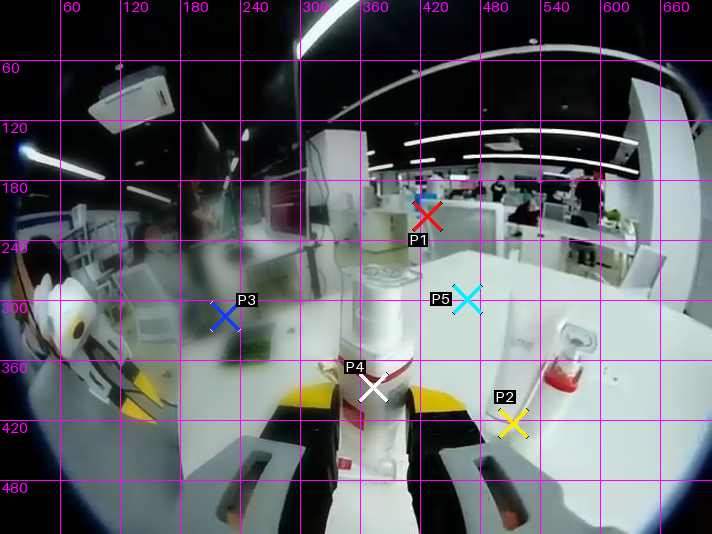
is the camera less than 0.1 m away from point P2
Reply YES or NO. NO
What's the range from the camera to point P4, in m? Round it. The depth is 0.1 m.
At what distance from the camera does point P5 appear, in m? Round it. Point P5 sits about 0.6 m away.
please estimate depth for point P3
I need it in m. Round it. 1.7 m or so.
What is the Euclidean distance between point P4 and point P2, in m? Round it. I get 0.2 m.
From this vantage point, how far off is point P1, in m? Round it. Close to 1.2 m.
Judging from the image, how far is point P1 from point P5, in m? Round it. It comes to 0.7 m.
